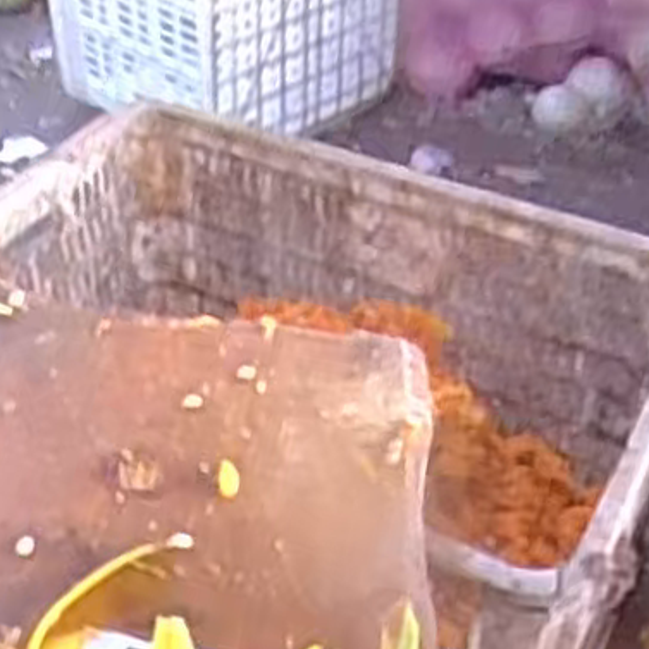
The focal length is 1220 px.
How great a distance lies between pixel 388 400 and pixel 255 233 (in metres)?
0.40

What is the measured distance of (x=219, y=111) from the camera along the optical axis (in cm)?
149.7

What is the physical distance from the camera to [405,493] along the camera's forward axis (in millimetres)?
670

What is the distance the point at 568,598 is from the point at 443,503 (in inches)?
11.82

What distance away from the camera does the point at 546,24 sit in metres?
1.53

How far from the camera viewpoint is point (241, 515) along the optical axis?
0.64 meters

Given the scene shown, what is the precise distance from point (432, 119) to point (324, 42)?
7.09 inches

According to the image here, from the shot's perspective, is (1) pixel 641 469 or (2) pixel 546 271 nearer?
(1) pixel 641 469

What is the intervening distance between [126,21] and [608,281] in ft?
2.57

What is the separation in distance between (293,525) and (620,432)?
0.46 meters

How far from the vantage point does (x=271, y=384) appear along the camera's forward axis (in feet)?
2.38

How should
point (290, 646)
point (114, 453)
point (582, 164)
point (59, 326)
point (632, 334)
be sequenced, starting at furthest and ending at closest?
point (582, 164)
point (632, 334)
point (59, 326)
point (114, 453)
point (290, 646)

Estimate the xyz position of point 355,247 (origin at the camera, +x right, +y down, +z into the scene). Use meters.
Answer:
(0.026, -0.065, 1.031)

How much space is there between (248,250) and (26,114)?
62.9cm

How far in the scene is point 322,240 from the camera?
3.450 ft

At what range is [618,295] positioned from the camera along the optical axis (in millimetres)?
924

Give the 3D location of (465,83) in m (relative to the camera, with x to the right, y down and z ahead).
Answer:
(0.185, -0.316, 1.621)

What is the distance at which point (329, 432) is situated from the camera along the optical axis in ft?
2.31

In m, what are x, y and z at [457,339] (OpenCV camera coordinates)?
(0.111, 0.013, 1.025)

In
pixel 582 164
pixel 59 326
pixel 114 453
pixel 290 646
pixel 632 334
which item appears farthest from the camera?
pixel 582 164

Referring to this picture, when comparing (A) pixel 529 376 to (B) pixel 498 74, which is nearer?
(A) pixel 529 376

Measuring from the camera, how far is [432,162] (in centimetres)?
153.9

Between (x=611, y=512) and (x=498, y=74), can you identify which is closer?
(x=611, y=512)
